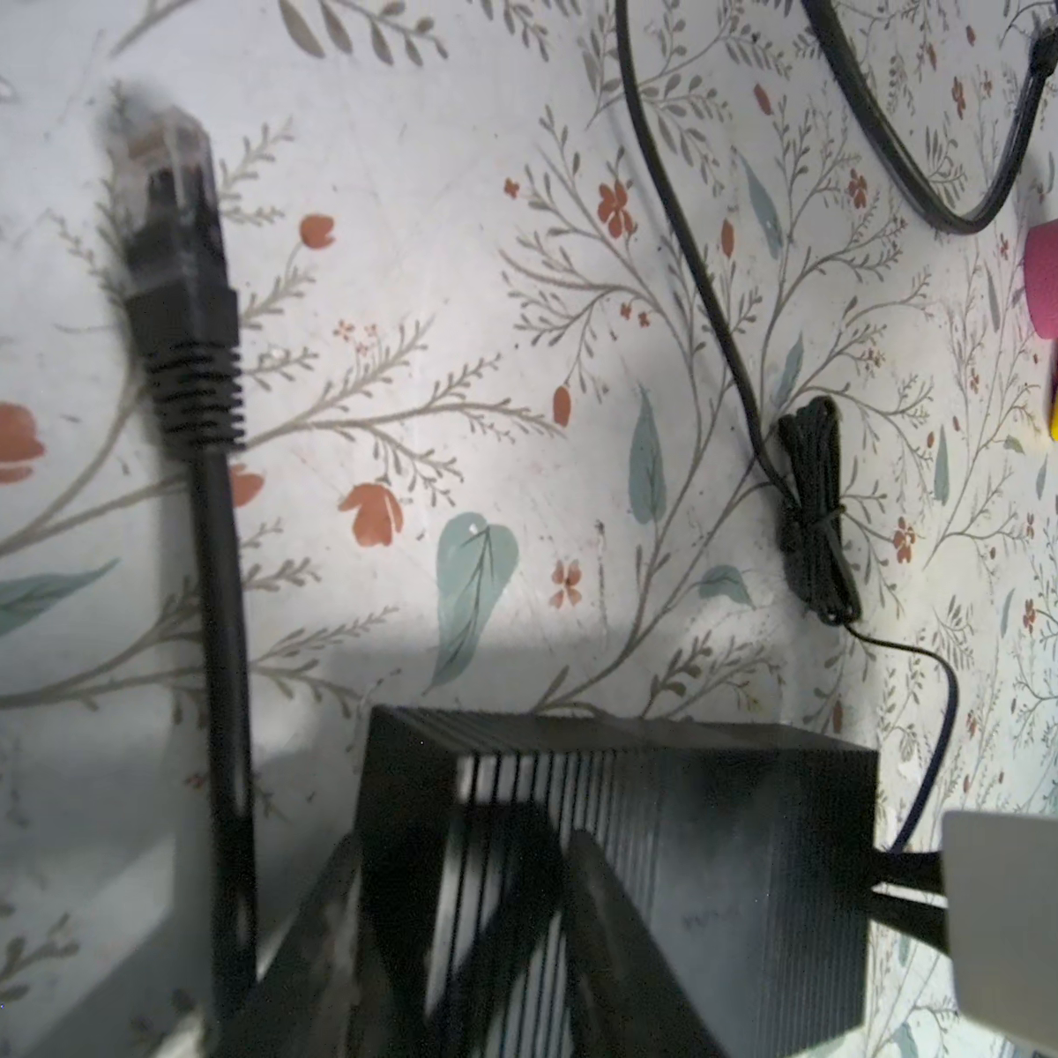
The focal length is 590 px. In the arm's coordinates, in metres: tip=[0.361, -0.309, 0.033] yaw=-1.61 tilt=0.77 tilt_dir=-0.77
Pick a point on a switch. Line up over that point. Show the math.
Switch: at (625, 805)
Going straight down, the gripper lands at: (458, 872)
Offset right in the picture ≈ 0.032 m
Offset up in the picture ≈ 0.005 m
Picture right, in the arm's axes = (cos(yaw), sin(yaw)) = (cos(-1.61), sin(-1.61)) = (-0.039, -0.999)
Picture up, in the arm's axes = (-sin(yaw), cos(yaw)) = (0.999, -0.039)
Move = offset right × picture right + offset up × picture up = 0.032 × (-0.039, -0.999) + 0.005 × (0.999, -0.039) = (0.004, -0.032) m
New position = tip + move = (0.361, -0.309) + (0.004, -0.032) = (0.365, -0.341) m
Distance to move = √(0.004² + (-0.032)²) = 0.032 m
Lined up already (within 0.02 m)? 0.032 ≥ 0.02, so no
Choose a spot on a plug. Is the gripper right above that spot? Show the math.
Plug: at (167, 183)
Going straight down, the gripper lands at: (458, 872)
Offset right in the picture ≈ -0.045 m
Offset up in the picture ≈ 0.094 m
Picture right, in the arm's axes = (cos(yaw), sin(yaw)) = (cos(-1.61), sin(-1.61)) = (-0.039, -0.999)
Picture up, in the arm's axes = (-sin(yaw), cos(yaw)) = (0.999, -0.039)
Move = offset right × picture right + offset up × picture up = -0.045 × (-0.039, -0.999) + 0.094 × (0.999, -0.039) = (0.096, 0.041) m
New position = tip + move = (0.361, -0.309) + (0.096, 0.041) = (0.457, -0.268) m
Distance to move = √(0.096² + 0.041²) = 0.104 m
Lined up (within 0.02 m)? 0.104 ≥ 0.02, so no
